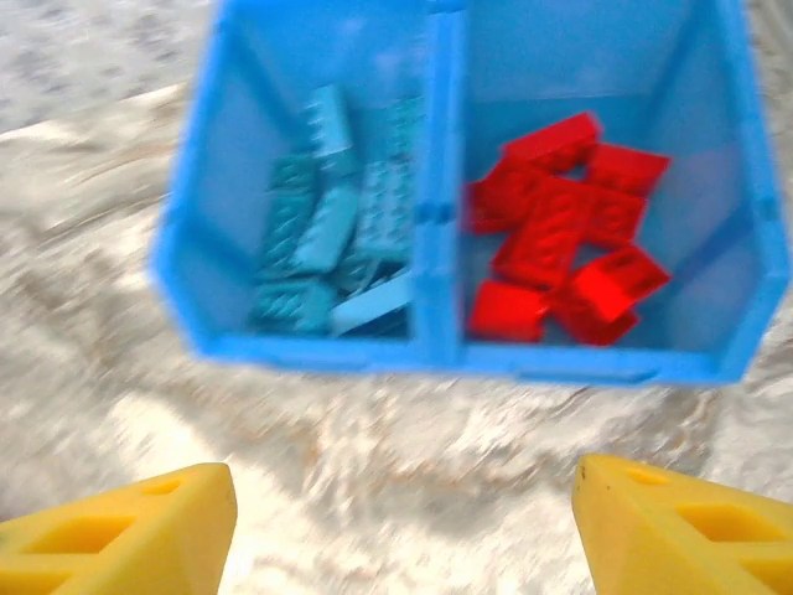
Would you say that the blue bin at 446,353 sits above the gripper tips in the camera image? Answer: yes
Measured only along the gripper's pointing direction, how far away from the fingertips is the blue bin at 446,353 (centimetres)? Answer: 15.4 cm
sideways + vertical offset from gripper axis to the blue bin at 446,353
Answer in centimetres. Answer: 2.6 cm right, 6.6 cm down
